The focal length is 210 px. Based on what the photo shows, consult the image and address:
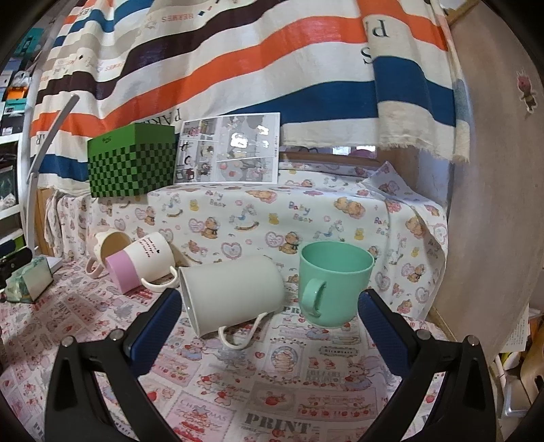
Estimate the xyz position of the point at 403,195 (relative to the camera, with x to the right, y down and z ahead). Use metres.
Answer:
(0.238, -0.061, 0.319)

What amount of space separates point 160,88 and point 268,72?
248mm

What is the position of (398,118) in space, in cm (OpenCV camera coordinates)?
(14.2, -12.3, 17.7)

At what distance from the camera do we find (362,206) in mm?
281

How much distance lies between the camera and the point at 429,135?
0.562 feet

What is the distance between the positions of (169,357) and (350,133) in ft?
1.250

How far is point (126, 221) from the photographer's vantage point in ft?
1.177

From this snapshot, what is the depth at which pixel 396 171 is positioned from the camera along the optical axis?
360 mm

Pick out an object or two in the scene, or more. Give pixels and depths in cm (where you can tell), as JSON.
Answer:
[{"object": "cream mug", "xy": [231, 294], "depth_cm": 21.0}, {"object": "green cup", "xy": [335, 282], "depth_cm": 20.2}, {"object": "wooden panel", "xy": [493, 204]}]

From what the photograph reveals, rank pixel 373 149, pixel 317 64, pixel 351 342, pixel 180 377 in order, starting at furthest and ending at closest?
pixel 373 149
pixel 317 64
pixel 351 342
pixel 180 377

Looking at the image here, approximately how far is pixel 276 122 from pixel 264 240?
24.8 cm

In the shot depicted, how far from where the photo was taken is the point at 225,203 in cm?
31.3

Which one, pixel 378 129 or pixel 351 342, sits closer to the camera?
pixel 351 342

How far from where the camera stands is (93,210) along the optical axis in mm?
366

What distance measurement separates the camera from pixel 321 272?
0.205 meters

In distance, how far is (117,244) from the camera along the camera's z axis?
1.051ft

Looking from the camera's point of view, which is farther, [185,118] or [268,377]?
[185,118]

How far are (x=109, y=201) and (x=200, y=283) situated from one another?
341 millimetres
